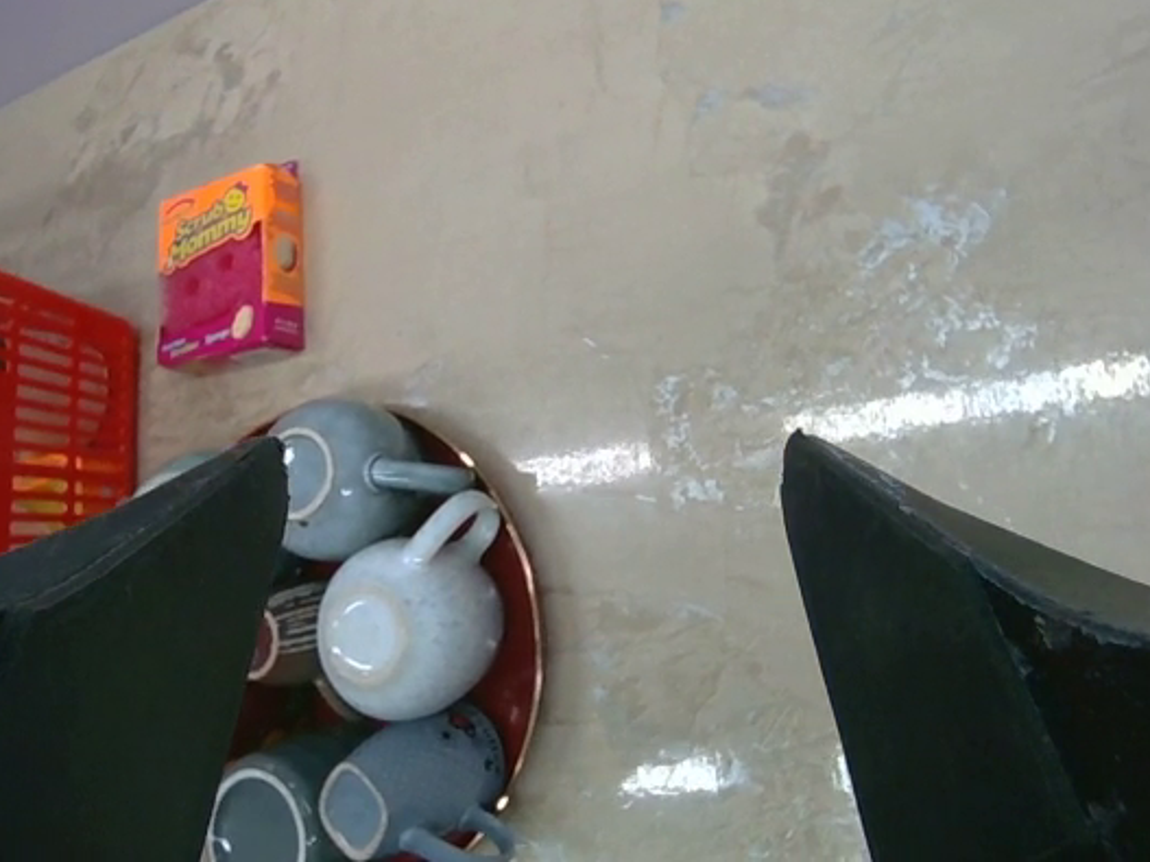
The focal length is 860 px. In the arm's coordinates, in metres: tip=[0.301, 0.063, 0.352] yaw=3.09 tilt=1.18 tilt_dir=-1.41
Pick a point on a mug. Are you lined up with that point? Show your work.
Mug: at (422, 780)
Spot straight below the gripper: (836, 531)
Offset right in the image ≈ -0.203 m
Offset up in the image ≈ -0.125 m
Image right, in the arm's axes = (cos(yaw), sin(yaw)) = (cos(3.09), sin(3.09)) = (-0.999, 0.052)
Image up, in the arm's axes = (-sin(yaw), cos(yaw)) = (-0.052, -0.999)
Move = offset right × image right + offset up × image up = -0.203 × (-0.999, 0.052) + (-0.125) × (-0.052, -0.999) = (0.209, 0.114) m
Goal = tip + move = (0.301, 0.063) + (0.209, 0.114) = (0.510, 0.177) m
Length of the move = √(0.209² + 0.114²) = 0.238 m
Lined up (within 0.02 m)? 0.238 ≥ 0.02, so no
